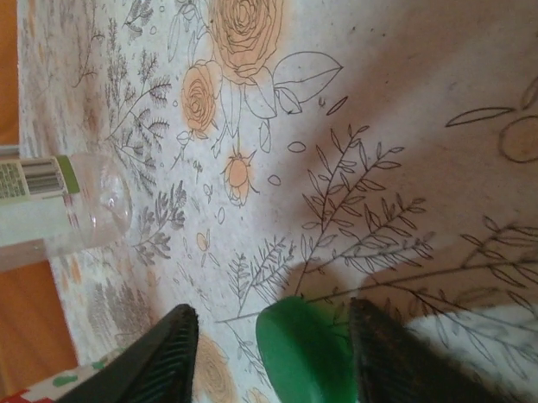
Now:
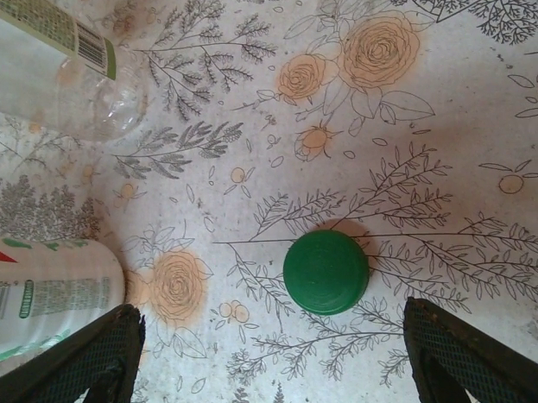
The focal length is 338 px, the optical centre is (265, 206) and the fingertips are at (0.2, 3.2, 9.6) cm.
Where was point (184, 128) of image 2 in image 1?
[153, 203]
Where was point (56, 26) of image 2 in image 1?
out of view
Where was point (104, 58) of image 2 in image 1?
[59, 179]
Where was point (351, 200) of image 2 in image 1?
[300, 245]
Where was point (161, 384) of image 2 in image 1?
out of view
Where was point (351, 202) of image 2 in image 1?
[301, 248]
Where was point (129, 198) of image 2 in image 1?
[154, 285]
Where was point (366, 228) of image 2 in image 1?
[332, 282]
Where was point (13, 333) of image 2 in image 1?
out of view
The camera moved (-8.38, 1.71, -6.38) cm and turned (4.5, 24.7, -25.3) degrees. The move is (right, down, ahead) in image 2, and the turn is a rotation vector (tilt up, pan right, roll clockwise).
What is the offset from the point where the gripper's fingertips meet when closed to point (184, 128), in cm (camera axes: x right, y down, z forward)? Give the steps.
Same point in image 1: (153, 203)
Lens distortion: small
Corrected for the turn = (153, 203) rotated by (-4.5, -24.7, 25.3) degrees = (-33, 133)
Disparity in x = -33 - 184 = -217 px
Pixels from centre = -33 - 265 = -298 px
Depth = (focal length * move right - pixels from centre * move ahead) / disparity = (338 * (-8.38) - (-298) * (-6.38)) / (-217) = (-2832.44 - 1901.24) / (-217) = -4733.68 / (-217) = 21.8 cm
Right of the camera = (x - centre x) * depth / focal length = (184 - 265) * 21.8 / 338 = -5.2 cm
Down from the camera = (y - centre y) * depth / focal length = (128 - 206) * 21.8 / 338 = -5.0 cm
Offset = (right, down, depth) - fingertips = (-5.2, -5.0, 21.8) - (0.2, 3.2, 9.6) = (-5.4, -8.2, 12.2) cm
Between the fingers? no
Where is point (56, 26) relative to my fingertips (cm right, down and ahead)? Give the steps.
Same point in image 1: out of view, so can't triangulate
Depth: about 17.7 cm
Right of the camera: about -11.1 cm
Down from the camera: about -9.6 cm
Offset = (right, down, depth) - fingertips = (-11.1, -9.6, 17.7) - (0.2, 3.2, 9.6) = (-11.3, -12.8, 8.1) cm
Between the fingers? no
